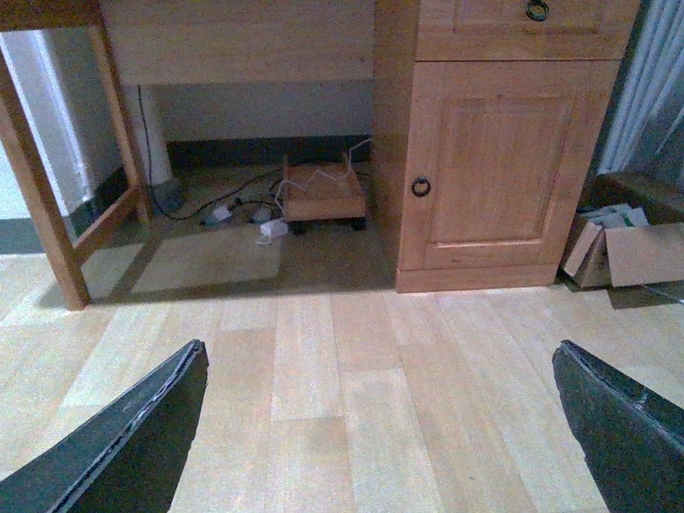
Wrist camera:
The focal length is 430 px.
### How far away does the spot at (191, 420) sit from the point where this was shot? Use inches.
Approx. 3.6 inches.

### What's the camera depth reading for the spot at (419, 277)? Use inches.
Approx. 41.5 inches.

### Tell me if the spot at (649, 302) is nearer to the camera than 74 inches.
Yes.

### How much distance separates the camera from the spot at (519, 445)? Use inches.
Approx. 27.2 inches.

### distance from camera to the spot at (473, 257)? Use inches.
Approx. 40.7 inches.

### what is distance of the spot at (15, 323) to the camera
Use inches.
Approx. 38.3 inches.

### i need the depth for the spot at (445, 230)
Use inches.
Approx. 39.2 inches.

